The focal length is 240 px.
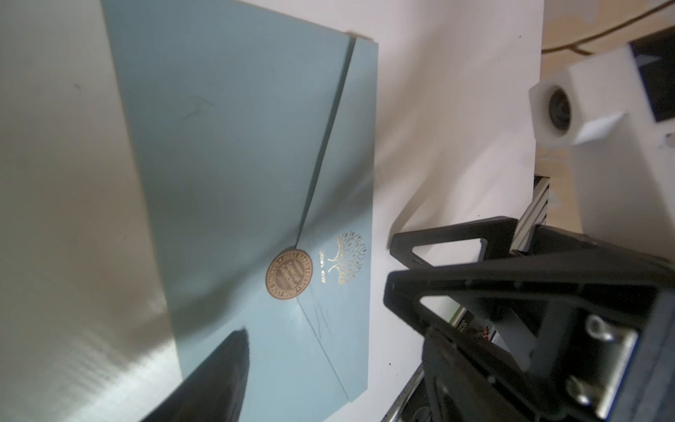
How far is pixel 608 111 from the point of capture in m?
0.102

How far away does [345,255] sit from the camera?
0.472 feet

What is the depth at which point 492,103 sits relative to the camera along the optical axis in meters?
0.215

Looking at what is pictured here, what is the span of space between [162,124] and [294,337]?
115 mm

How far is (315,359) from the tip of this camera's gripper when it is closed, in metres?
0.066

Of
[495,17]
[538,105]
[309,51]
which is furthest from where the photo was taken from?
[495,17]

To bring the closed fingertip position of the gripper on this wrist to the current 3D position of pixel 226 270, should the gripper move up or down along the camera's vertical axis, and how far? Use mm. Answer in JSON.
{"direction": "up", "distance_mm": 26}

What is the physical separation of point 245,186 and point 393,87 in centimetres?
10.0

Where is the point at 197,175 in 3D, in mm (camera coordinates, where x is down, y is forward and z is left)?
(-12, 89, 53)

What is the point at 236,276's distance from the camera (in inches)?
4.19

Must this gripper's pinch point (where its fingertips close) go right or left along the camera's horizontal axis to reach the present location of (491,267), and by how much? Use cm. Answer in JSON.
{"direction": "right", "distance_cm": 6.6}

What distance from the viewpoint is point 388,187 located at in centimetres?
15.4

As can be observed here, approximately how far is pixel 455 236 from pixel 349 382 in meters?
0.125

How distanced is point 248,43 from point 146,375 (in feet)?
0.420

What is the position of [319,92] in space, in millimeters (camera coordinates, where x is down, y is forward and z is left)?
(-52, 111, 8)

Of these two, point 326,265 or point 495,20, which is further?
point 495,20

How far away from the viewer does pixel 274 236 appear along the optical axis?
0.373 ft

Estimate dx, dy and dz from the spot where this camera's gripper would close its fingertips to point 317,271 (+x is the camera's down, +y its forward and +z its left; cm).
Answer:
(-1.8, 3.9, 1.1)

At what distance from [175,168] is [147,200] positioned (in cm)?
1.4

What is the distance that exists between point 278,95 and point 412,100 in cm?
9.1

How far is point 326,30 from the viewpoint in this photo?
0.107 m

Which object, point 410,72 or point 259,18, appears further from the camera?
point 410,72

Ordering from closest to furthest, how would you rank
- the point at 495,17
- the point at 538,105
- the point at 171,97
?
1. the point at 171,97
2. the point at 538,105
3. the point at 495,17

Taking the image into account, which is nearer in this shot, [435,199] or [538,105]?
[538,105]

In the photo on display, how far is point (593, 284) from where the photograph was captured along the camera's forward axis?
86mm

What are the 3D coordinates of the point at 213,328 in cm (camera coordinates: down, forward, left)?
(5.0, 10.6, 5.5)

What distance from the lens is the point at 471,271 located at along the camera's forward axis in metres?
0.103
